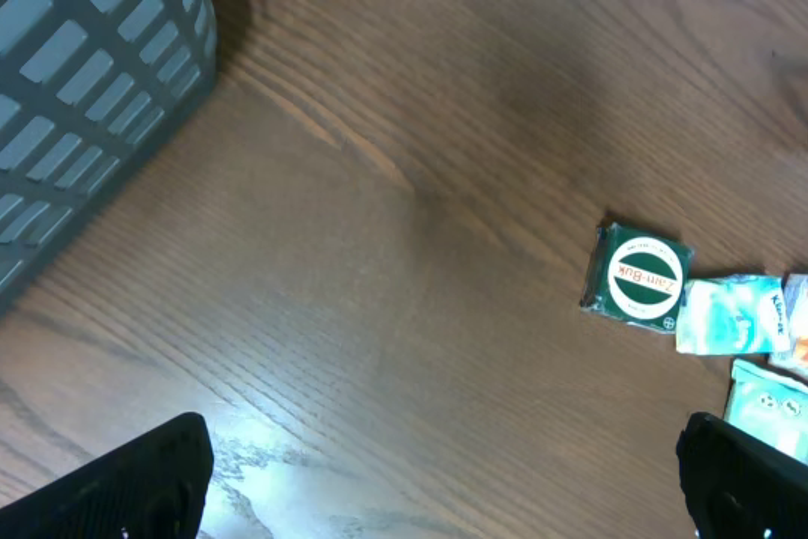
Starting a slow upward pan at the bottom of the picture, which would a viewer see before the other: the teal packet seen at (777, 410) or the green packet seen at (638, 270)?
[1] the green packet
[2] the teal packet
2
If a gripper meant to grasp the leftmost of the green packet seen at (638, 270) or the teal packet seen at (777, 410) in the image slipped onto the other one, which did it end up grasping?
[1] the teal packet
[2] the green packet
1
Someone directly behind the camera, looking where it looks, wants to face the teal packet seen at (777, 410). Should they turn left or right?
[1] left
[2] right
2
